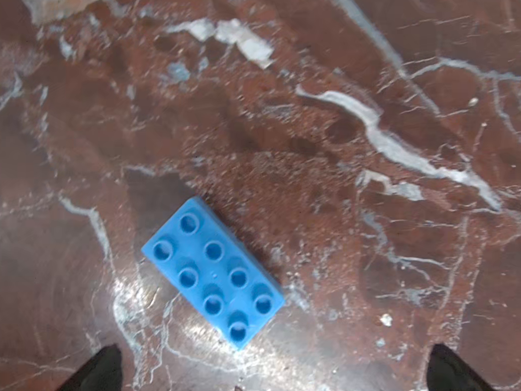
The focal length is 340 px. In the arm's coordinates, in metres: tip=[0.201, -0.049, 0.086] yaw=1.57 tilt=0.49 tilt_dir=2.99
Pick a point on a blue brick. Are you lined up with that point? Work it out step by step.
Blue brick: pixel (209, 266)
Where the gripper would land: (258, 295)
Offset right in the picture ≈ -0.022 m
Offset up in the picture ≈ 0.012 m
Picture right, in the arm's axes = (cos(yaw), sin(yaw)) = (cos(1.57), sin(1.57)) = (0.001, 1.000)
Picture up, in the arm's axes = (-sin(yaw), cos(yaw)) = (-1.000, 0.001)
Move = offset right × picture right + offset up × picture up = -0.022 × (0.001, 1.000) + 0.012 × (-1.000, 0.001) = (-0.012, -0.022) m
Goal = tip + move = (0.201, -0.049) + (-0.012, -0.022) = (0.189, -0.071) m
Length of the move = √((-0.012)² + (-0.022)²) = 0.025 m
Lined up (within 0.02 m)? 0.025 ≥ 0.02, so no
